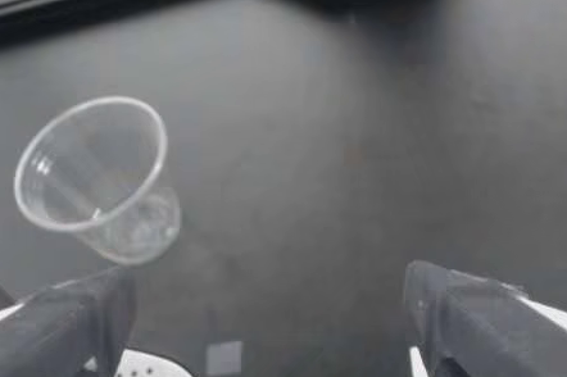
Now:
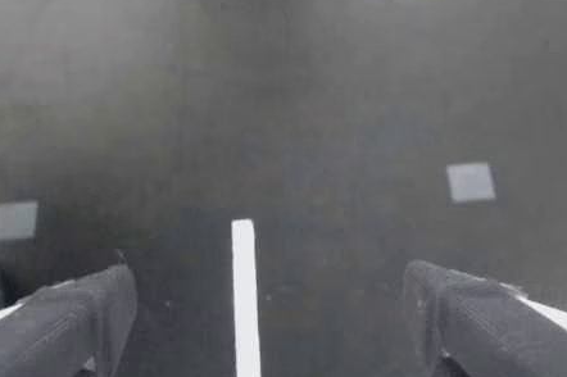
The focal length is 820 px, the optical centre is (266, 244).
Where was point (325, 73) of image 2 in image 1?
[482, 206]
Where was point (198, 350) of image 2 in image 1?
out of view
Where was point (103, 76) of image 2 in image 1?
[287, 227]
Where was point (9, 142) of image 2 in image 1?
[214, 291]
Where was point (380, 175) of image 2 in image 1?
[542, 295]
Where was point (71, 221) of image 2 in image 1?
[271, 356]
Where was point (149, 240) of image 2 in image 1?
[339, 369]
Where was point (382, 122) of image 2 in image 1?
[540, 246]
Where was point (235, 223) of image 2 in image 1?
[413, 349]
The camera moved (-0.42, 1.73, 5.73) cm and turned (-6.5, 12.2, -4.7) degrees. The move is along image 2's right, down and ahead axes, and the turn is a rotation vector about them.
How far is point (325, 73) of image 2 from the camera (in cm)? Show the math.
In image 1: (482, 206)
Lens distortion: small
With the camera's turn undone = (482, 206) rotated by (6.5, -12.2, 4.7) degrees = (310, 125)
Parallax in y = 125 - 73 = 52 px
Pixels from centre = 125 - 244 = -119 px
Depth = (focal length × move down - pixels from centre × move ahead) / parallax = (820 × 1.73 - (-119) × 5.73) / 52 = (1418.6 - (-681.87)) / 52 = 2100.47 / 52 = 40.4 cm
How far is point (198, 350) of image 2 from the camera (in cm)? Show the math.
In image 1: out of view, so can't triangulate
Depth ≈ 34.6 cm
